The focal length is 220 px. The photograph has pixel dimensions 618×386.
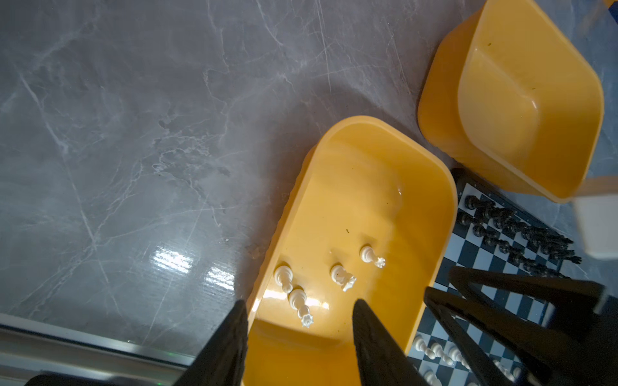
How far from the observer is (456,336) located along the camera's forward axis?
15.3cm

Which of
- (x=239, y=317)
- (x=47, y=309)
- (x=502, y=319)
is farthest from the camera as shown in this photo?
(x=47, y=309)

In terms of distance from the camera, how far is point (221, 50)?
0.205 m

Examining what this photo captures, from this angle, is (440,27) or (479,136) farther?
(479,136)

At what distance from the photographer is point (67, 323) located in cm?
18.5

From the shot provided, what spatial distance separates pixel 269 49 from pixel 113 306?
0.269 m

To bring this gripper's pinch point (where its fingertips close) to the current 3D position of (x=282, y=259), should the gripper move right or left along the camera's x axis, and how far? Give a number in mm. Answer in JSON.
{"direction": "left", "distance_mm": 20}

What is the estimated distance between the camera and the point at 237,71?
0.211 metres

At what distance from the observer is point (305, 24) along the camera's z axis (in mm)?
227

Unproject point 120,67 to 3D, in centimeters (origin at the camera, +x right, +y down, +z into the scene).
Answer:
(-15.3, -9.7, 18.4)

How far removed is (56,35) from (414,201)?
360 millimetres

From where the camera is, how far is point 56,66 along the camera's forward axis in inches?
6.75

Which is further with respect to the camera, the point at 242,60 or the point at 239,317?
the point at 242,60

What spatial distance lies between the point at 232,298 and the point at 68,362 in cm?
13.9

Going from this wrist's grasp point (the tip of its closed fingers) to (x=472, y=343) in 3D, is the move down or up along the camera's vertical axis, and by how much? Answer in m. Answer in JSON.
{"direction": "down", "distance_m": 0.048}

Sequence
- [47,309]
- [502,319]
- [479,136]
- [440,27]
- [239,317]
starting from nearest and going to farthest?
[239,317], [502,319], [47,309], [440,27], [479,136]

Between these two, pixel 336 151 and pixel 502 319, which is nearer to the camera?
pixel 502 319

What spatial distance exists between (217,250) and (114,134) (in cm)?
13.0

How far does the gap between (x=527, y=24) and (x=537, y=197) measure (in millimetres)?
260

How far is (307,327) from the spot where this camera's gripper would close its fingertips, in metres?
0.179

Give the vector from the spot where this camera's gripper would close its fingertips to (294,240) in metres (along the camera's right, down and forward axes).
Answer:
(-0.007, 0.002, 0.141)

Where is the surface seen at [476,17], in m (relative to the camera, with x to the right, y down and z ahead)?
(0.177, -0.161, 0.217)

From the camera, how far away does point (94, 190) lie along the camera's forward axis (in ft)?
0.604

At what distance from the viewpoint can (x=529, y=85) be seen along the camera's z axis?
0.313m

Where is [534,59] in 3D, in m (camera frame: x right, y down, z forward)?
(0.299, -0.155, 0.278)

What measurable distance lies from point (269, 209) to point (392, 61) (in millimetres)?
219

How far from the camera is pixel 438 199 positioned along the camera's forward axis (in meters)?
0.229
